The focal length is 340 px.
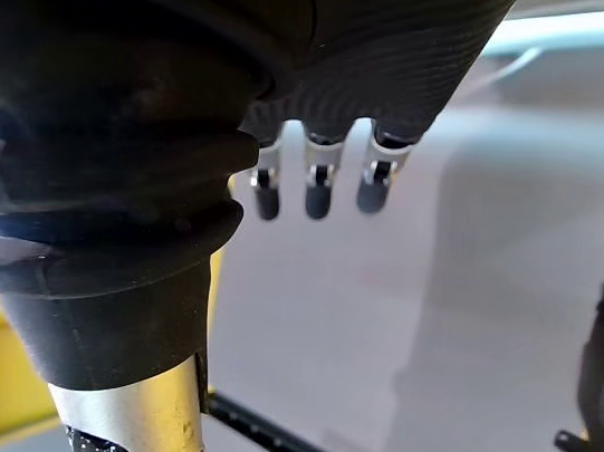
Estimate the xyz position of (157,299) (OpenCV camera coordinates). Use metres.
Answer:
(-0.036, 0.018, 0.080)

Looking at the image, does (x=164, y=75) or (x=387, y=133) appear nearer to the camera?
(x=164, y=75)

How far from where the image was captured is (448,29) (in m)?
0.07

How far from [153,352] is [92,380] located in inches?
0.69

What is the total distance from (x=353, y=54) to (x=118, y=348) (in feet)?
0.29

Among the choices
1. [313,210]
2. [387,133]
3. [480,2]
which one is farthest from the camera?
[313,210]

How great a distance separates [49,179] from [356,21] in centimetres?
6.0

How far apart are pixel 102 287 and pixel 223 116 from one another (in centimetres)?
4.2

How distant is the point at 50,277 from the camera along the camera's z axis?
2.25 inches

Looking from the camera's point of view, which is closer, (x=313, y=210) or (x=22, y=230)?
(x=22, y=230)

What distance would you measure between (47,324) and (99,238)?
31mm

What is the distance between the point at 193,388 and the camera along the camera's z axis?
3.87 inches

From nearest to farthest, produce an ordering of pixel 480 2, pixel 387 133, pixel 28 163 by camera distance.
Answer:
pixel 28 163 < pixel 480 2 < pixel 387 133

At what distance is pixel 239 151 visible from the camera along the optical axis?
0.07 metres

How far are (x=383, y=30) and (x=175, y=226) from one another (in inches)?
2.21

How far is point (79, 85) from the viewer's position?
1.80 inches

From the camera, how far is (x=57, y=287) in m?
0.06

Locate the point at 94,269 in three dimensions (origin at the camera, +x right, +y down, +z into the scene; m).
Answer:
(-0.040, 0.008, 0.061)

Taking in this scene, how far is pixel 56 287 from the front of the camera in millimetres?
58

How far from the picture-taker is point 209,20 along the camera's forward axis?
0.159 feet

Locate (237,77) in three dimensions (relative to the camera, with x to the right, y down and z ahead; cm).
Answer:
(-1.2, -2.7, 6.2)

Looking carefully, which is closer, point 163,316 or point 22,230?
point 22,230

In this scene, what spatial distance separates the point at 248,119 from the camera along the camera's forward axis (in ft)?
0.36
